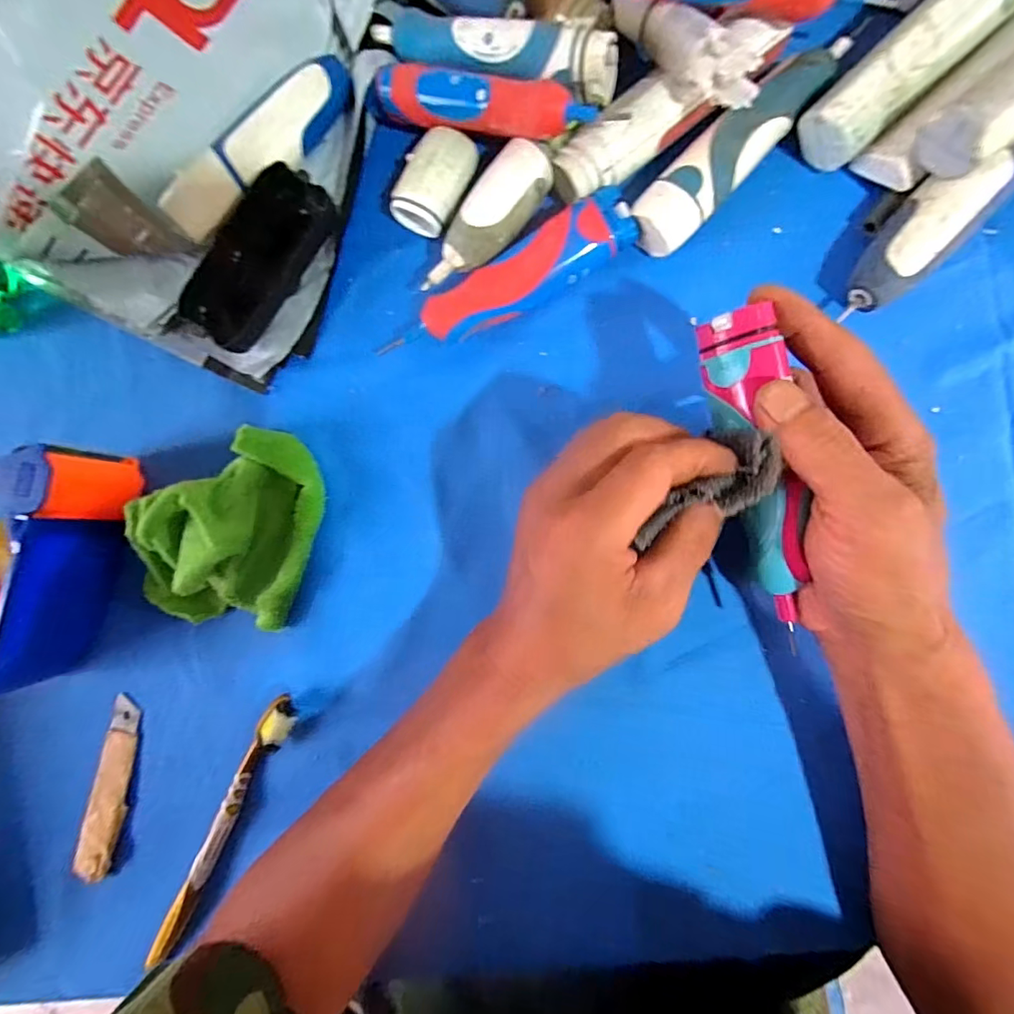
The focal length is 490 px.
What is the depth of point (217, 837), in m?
0.286
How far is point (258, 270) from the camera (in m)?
0.291
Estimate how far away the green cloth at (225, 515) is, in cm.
28.6
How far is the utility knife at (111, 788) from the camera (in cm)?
30.9
